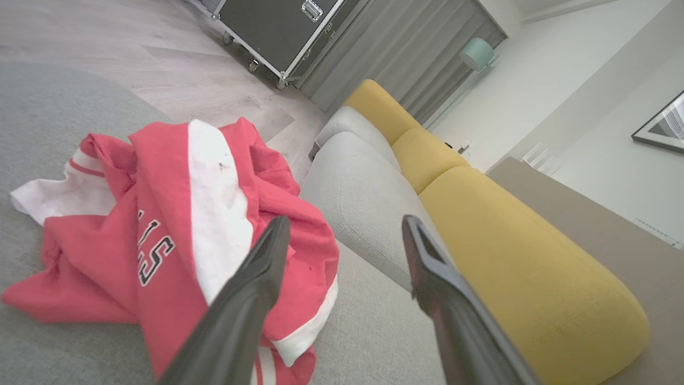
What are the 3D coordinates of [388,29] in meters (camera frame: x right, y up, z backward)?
(0.512, 1.776, -3.172)

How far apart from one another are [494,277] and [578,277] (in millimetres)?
231

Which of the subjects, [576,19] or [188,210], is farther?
[576,19]

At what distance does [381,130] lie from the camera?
9.003 feet

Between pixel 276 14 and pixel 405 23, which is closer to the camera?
pixel 276 14

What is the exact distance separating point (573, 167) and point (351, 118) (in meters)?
1.403

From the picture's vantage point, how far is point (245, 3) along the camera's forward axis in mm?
2170

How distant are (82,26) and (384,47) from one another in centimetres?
278.1

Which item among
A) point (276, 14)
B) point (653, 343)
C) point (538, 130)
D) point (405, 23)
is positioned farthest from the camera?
point (405, 23)

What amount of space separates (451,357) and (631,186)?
185.9 cm

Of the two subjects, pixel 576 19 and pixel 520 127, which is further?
pixel 576 19

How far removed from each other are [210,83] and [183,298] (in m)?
1.719

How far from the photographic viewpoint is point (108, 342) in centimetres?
14.9

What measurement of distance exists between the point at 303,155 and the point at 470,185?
3.221ft

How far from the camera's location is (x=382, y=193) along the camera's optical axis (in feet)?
3.018

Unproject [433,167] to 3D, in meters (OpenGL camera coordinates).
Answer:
(0.559, 0.154, -1.759)

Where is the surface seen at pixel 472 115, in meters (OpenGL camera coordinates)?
(1.173, 0.694, -2.591)

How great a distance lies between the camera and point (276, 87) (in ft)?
8.588

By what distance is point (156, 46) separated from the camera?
4.754ft

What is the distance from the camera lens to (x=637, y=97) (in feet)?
5.279

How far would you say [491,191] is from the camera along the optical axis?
49.66 inches

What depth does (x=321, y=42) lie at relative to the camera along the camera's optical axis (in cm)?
267.6

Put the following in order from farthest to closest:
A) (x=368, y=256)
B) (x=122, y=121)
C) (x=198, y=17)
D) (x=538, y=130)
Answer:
(x=198, y=17) > (x=538, y=130) > (x=368, y=256) > (x=122, y=121)
